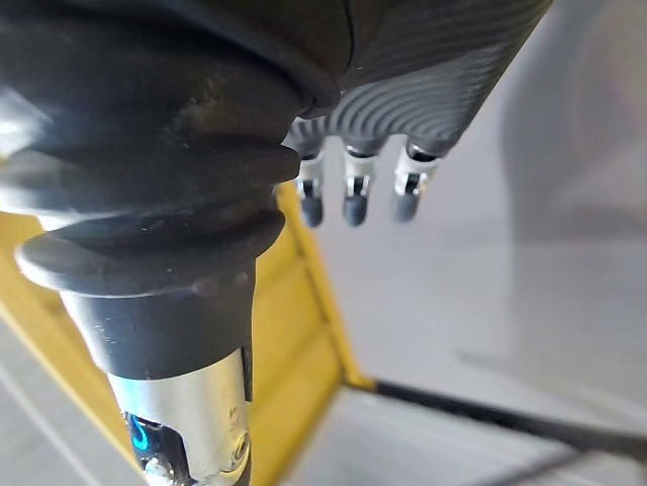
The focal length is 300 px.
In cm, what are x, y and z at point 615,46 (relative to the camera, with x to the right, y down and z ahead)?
(23.9, -16.7, 23.9)

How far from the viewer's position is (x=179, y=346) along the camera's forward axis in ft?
0.23

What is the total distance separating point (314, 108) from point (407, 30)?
0.03 metres

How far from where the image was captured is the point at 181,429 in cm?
7.8

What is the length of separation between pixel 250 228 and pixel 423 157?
0.11m

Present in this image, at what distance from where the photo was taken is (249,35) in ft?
0.16

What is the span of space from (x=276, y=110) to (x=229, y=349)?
0.06 m

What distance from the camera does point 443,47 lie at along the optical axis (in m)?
0.07

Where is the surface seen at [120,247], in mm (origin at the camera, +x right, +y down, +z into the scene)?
(-34, -1, 53)

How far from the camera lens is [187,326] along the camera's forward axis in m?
0.07

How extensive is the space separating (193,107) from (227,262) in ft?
0.10

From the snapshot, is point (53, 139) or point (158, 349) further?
point (158, 349)

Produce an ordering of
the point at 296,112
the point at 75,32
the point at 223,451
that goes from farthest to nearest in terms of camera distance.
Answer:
the point at 223,451 > the point at 296,112 > the point at 75,32

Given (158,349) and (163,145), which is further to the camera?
(158,349)

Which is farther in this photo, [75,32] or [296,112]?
[296,112]

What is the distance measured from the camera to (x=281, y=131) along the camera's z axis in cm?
6.1

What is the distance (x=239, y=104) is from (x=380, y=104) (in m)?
0.06

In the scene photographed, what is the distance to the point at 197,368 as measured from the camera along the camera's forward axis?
2.89 inches

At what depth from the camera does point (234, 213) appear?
0.06 meters

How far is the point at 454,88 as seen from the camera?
3.49 inches

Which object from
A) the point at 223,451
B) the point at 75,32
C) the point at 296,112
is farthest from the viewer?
the point at 223,451

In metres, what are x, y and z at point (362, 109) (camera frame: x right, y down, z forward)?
(0.015, -0.047, 0.100)
